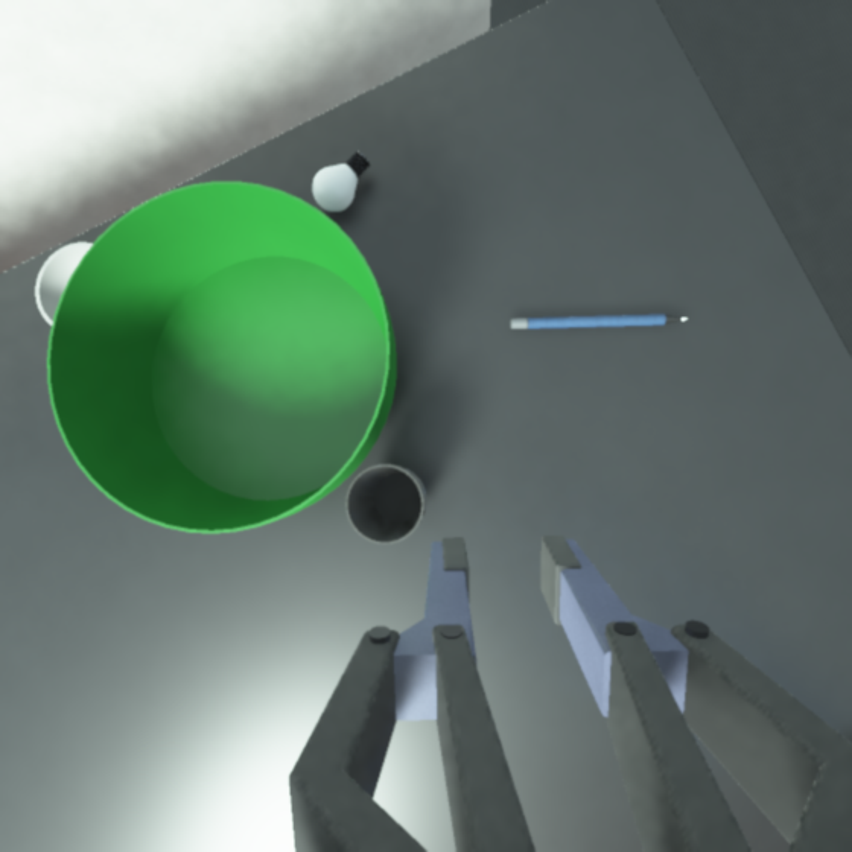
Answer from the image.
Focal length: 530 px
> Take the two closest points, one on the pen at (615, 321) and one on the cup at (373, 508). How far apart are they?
15.1 centimetres
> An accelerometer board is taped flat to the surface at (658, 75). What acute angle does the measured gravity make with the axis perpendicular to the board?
0 degrees
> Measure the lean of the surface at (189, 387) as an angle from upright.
90 degrees
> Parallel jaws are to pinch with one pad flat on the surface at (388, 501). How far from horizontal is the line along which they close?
90 degrees
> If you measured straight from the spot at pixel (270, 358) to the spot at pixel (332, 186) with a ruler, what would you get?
15.6 centimetres
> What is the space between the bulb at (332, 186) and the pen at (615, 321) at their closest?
17.5 centimetres
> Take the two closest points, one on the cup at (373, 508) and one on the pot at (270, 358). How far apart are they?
0.5 centimetres
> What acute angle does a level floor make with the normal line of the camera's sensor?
84 degrees
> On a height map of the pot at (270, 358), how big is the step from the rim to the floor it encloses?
9.9 centimetres
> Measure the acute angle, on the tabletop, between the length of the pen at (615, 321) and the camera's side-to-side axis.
0 degrees
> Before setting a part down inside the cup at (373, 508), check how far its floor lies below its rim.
7.0 centimetres
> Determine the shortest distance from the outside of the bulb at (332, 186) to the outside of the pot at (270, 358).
4.0 centimetres
